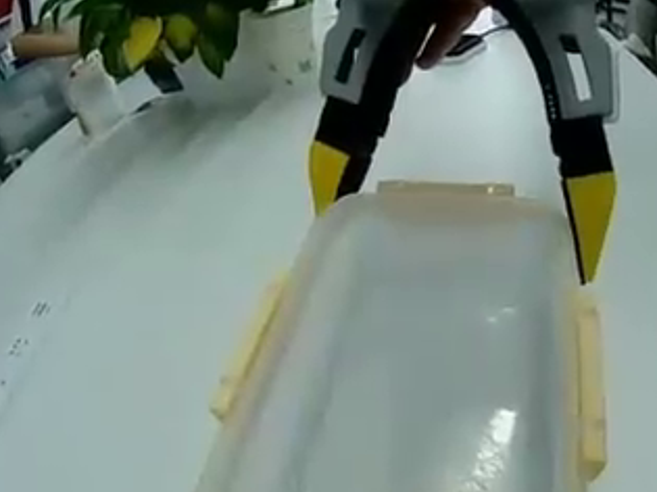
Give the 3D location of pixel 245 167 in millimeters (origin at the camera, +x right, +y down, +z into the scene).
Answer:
(-79, -76, 412)

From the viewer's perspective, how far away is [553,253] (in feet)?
0.49

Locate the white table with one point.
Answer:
(55, 363)

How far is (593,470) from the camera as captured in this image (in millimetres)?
92

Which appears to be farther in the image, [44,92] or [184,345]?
[44,92]

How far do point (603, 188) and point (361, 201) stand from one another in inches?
3.88

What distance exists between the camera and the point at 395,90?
18.9 cm

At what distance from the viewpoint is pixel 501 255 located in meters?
0.15

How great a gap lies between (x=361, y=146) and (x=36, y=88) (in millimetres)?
2882

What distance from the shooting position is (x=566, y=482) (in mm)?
93

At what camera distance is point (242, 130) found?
493 millimetres

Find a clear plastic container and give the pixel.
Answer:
[401, 428]

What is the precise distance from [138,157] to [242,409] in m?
0.49

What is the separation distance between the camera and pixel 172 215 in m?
0.38

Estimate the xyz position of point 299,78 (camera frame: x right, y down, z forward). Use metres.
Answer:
(-0.040, -0.213, 0.529)

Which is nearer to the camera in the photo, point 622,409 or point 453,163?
point 622,409

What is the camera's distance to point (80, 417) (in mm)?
232

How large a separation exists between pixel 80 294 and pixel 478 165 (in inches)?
13.42

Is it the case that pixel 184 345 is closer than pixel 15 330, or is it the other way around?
pixel 184 345
